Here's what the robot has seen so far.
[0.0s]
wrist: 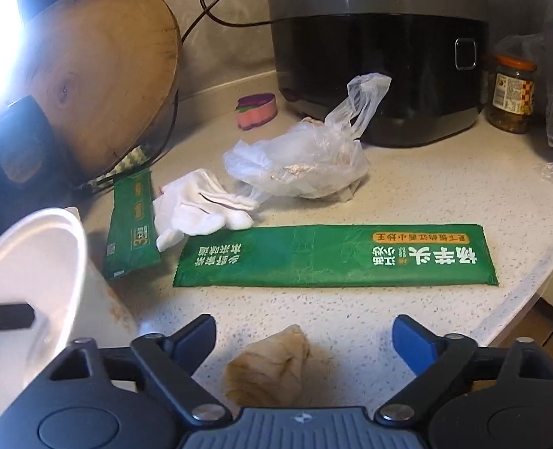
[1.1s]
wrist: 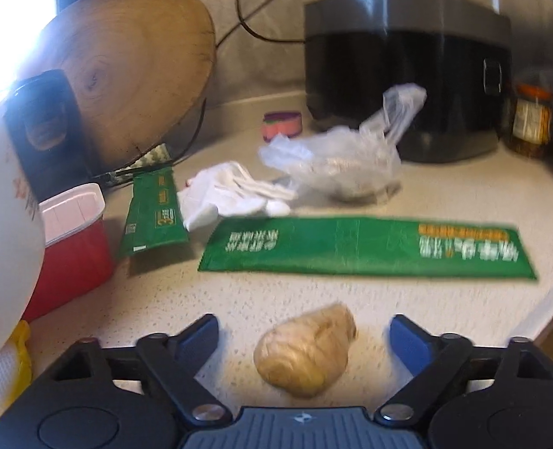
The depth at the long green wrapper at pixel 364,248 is 20.8 cm.
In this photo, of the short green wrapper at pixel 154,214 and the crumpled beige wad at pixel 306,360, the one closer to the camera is the crumpled beige wad.
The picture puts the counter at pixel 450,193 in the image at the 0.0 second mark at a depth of 28.4 cm.
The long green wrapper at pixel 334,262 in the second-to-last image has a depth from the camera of 22.1 cm.
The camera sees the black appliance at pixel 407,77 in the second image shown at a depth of 32.4 cm.
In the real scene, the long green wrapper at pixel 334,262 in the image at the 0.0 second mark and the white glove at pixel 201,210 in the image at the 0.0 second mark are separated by 11.7 cm, point to point.
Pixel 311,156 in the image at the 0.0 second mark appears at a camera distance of 27.8 cm.
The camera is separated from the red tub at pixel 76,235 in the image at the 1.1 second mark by 19.3 cm.
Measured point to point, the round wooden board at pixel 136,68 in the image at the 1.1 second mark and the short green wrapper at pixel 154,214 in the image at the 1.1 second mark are 28.9 cm apart.
